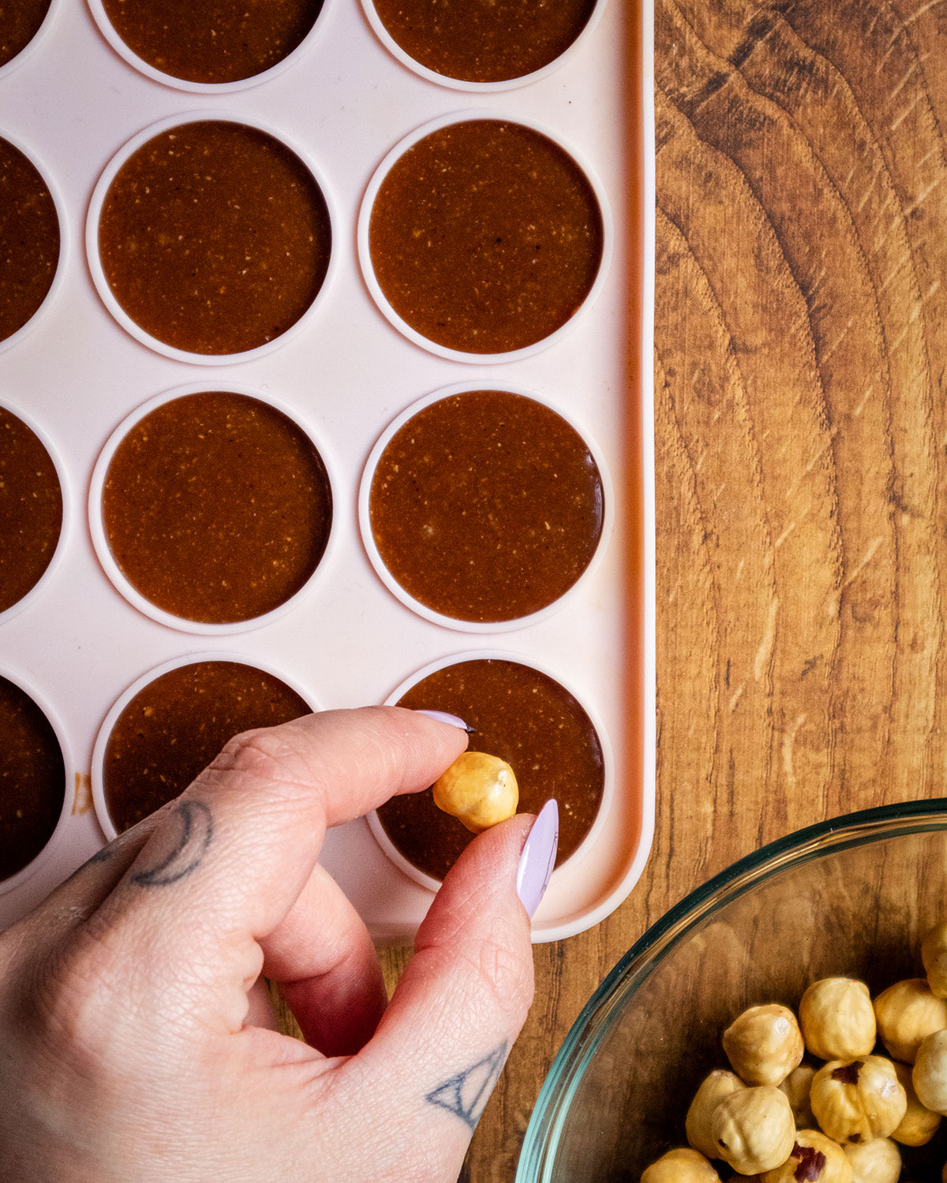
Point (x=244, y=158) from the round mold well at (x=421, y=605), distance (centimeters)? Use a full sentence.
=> The segment joining point (x=244, y=158) and the round mold well at (x=421, y=605) has a length of 8.4 centimetres.
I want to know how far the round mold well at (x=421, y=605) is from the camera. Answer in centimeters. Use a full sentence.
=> Relative to the camera, the round mold well at (x=421, y=605) sits at a depth of 20.8 centimetres.
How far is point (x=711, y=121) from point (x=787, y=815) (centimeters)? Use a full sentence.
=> The Euclidean distance from point (x=711, y=121) to point (x=787, y=815) measures 12.4 centimetres.
